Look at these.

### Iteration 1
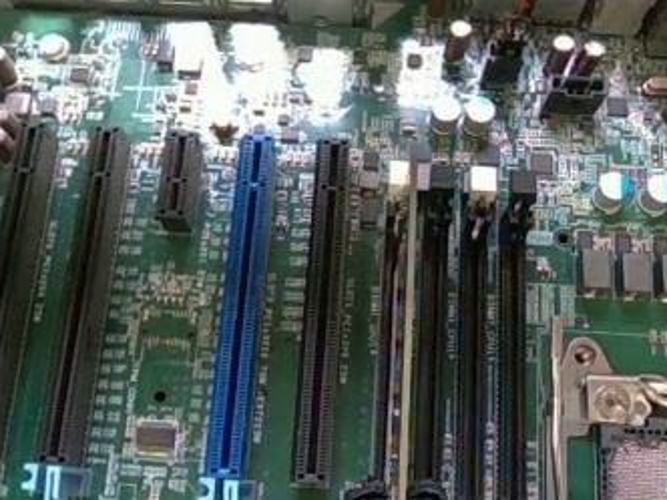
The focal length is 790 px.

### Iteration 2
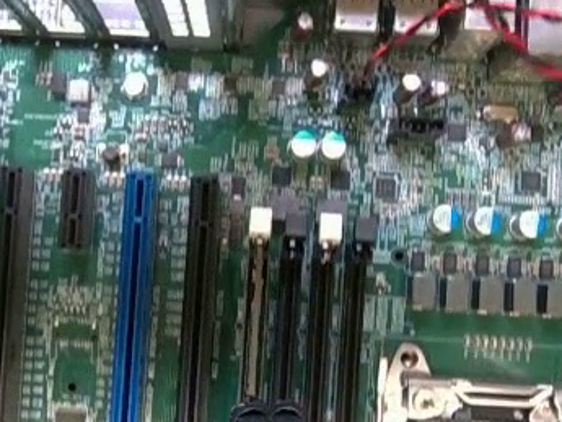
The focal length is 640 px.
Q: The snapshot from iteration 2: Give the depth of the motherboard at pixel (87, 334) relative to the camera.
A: 201 millimetres
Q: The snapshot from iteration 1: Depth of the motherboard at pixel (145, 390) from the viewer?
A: 199 millimetres
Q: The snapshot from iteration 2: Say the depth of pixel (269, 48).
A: 213 millimetres
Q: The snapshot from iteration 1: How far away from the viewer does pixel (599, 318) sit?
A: 204 millimetres
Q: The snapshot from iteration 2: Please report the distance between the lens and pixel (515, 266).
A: 210 millimetres
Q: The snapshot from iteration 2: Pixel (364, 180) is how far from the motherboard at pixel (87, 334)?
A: 102 millimetres
